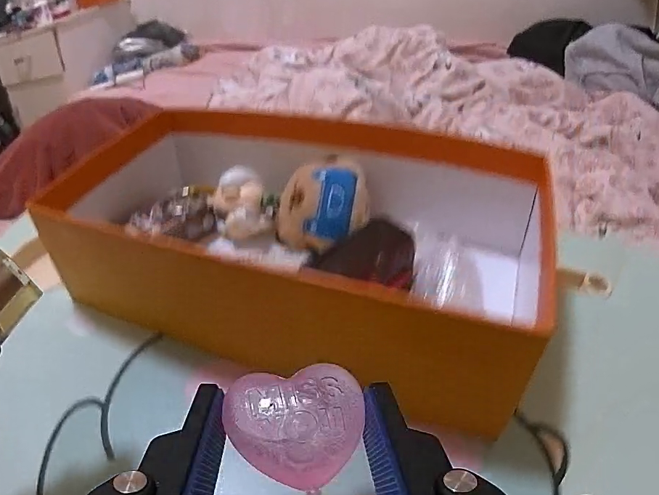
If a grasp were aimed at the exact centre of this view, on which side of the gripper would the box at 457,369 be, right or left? right
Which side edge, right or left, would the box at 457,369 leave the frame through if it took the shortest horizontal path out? right
